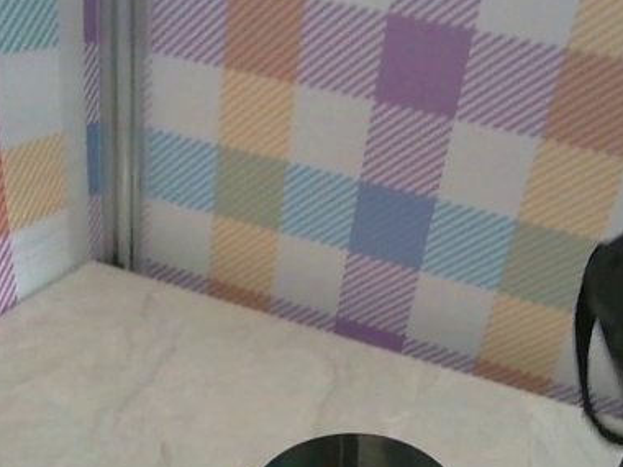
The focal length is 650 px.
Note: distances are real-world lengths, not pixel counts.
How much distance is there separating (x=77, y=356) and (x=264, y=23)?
1.285 feet

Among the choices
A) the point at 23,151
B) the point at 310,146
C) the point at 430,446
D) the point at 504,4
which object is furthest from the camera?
the point at 310,146

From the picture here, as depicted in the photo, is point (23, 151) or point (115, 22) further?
point (115, 22)

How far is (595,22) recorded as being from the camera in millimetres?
591

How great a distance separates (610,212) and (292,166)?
0.347 metres

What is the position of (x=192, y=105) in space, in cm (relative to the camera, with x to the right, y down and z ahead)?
(-13.6, -14.7, 76.8)

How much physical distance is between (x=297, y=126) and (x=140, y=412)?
348 millimetres

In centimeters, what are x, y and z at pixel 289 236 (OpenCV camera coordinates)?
(-2.5, 0.5, 78.0)

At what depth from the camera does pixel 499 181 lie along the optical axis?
0.669 meters

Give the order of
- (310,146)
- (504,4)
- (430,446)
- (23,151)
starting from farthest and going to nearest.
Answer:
(310,146)
(23,151)
(504,4)
(430,446)

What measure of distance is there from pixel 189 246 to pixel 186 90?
0.195 m

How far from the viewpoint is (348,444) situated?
0.237 ft

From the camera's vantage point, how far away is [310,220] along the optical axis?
76.2 cm

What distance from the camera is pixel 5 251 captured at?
67.7 cm

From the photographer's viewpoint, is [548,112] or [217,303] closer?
[548,112]

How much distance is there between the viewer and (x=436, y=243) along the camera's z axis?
715 millimetres

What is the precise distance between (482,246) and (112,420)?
41.4 centimetres

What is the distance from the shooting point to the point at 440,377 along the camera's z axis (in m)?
0.670

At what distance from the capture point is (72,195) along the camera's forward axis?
75.9cm

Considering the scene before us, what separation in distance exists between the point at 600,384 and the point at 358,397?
29.3 centimetres

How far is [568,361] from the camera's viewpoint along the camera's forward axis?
702 mm

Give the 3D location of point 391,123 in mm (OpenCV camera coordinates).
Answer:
(85, -116, 691)

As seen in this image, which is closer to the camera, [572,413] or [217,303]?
[572,413]
